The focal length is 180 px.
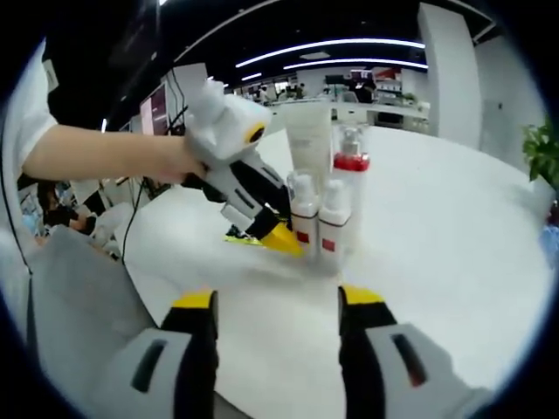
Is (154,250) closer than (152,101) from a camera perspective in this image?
Yes

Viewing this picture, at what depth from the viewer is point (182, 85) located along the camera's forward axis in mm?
3398

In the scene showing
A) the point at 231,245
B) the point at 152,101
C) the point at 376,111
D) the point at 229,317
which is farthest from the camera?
the point at 376,111

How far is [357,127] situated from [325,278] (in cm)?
17.4

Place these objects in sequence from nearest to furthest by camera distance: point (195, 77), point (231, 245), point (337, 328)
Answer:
point (337, 328)
point (231, 245)
point (195, 77)

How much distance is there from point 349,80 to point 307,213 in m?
5.162

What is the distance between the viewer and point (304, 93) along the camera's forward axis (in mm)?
4697

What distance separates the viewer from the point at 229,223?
1.098 ft

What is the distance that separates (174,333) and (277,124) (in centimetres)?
281.0

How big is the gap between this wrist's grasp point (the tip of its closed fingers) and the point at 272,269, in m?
0.110

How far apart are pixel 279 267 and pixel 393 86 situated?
18.544 ft

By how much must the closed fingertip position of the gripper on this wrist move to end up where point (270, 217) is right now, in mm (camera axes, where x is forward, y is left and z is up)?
(60, 19, 46)

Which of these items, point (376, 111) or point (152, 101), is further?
point (376, 111)

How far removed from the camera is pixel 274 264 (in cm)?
24.0

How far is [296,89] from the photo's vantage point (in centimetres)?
458.1

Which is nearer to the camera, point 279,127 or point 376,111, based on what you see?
point 376,111

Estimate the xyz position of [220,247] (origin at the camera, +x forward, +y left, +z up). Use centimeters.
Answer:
(28.4, 9.3, -6.4)

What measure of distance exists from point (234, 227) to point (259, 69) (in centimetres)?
574.5

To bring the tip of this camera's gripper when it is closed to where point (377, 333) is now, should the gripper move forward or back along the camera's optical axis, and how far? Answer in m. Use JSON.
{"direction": "back", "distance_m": 0.082}

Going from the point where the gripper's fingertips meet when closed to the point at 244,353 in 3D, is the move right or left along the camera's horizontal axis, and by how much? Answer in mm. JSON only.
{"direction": "left", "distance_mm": 45}

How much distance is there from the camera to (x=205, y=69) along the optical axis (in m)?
3.635

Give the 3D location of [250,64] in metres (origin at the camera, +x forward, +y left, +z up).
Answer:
(4.104, 0.809, 4.238)

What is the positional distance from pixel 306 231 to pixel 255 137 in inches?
4.31

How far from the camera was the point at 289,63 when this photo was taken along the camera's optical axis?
415.5 centimetres

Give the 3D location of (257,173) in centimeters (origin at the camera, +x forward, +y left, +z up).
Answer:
(21.5, 2.4, 4.2)

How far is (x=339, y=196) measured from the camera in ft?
0.519

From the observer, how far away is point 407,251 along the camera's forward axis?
0.206m
